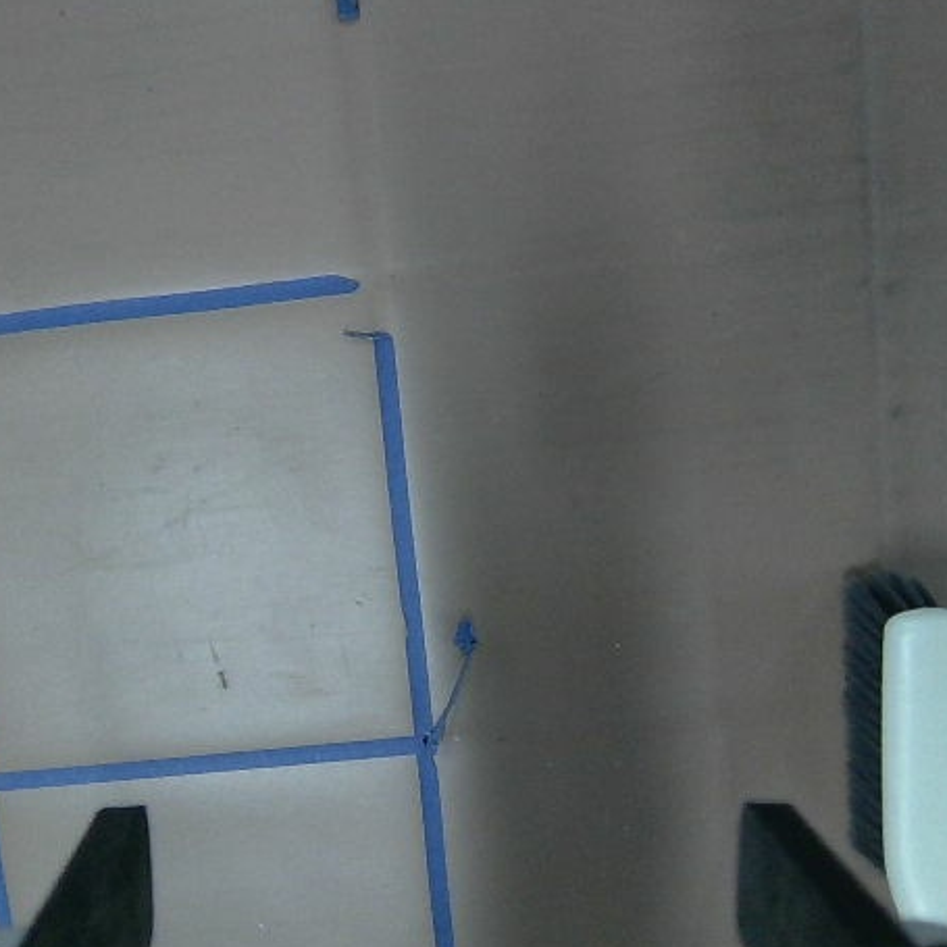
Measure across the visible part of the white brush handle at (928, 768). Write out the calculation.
Real size ≈ 14.7 cm
Endpoints: (928, 608), (928, 920)
Apparent size = 920 - 608 = 312 px
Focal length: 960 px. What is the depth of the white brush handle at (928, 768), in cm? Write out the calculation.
Distance = focal length × real size / apparent size = 960 × 14.7 / 312 = 45.2 cm
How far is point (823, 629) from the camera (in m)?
0.48
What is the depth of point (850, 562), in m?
0.48
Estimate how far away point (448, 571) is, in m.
0.49
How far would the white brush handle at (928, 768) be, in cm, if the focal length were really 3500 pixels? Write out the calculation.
Distance = focal length × real size / apparent size = 3500 × 14.7 / 312 = 164.9 cm
